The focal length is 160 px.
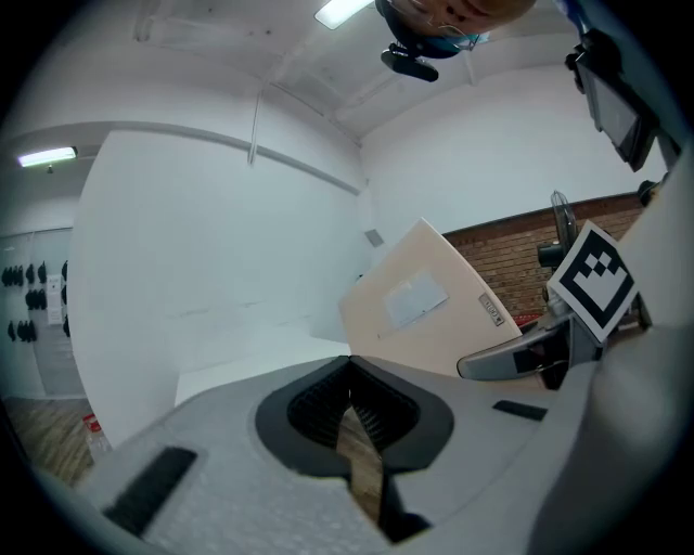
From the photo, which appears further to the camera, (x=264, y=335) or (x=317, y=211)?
(x=317, y=211)

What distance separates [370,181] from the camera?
193.8 centimetres

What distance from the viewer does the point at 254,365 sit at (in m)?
0.77

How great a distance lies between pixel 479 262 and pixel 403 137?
68.63 inches

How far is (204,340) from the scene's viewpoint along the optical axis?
0.63 meters

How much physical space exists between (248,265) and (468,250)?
6.214 ft

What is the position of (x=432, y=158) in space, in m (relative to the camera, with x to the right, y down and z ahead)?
(0.941, -1.297, 1.459)

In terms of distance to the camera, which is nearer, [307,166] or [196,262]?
[196,262]

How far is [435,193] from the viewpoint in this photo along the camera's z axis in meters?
1.48

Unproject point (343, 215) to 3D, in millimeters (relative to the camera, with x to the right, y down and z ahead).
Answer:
(-37, -620, 1605)

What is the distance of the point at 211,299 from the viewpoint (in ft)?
2.28

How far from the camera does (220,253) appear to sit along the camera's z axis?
2.499ft

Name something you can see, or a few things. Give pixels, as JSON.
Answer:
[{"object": "box", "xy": [418, 309]}]

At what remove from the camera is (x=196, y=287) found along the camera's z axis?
0.65 meters

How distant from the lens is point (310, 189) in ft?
4.35

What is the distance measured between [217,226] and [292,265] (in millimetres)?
528

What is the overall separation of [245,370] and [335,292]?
0.86 metres

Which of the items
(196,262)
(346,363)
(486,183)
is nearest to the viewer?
(346,363)
